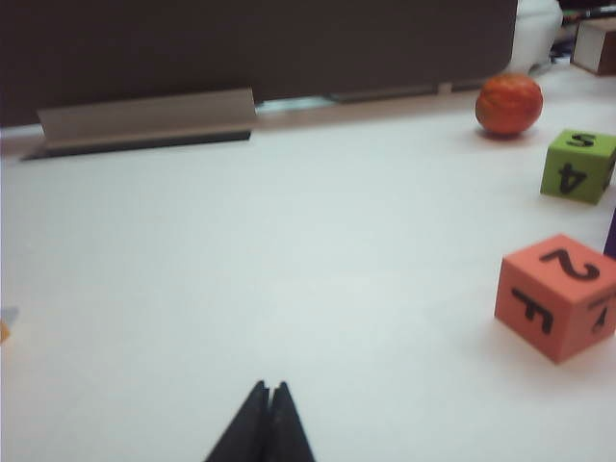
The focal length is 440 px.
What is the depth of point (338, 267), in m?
0.37
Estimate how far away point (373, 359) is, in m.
0.28
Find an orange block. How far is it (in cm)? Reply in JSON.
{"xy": [556, 284], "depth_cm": 24.7}
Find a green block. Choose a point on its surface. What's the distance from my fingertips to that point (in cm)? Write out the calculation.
Where the fingertips would meet: pixel (272, 400), depth ≈ 9.6 cm
Green block: pixel (580, 158), depth ≈ 39.1 cm
Forward = object depth − fingertip depth = 39.1 − 9.6 = 29.5 cm
Right of the fingertips ≈ 24.7 cm
Down from the fingertips ≈ -10.1 cm
Distance = √(forward² + right² + down²) = √(29.5² + 24.7² + (-10.1)²) = 39.8 cm
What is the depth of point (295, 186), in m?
0.51
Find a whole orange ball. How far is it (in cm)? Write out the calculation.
Location: (510, 101)
Opposite edges: (509, 74), (509, 134)
Size in pixels = 134 − 74 = 60 px
True size ≈ 7.1 cm
Depth = focal length × true size / size in pixels = 440 × 7.1 / 60 = 52.1 cm
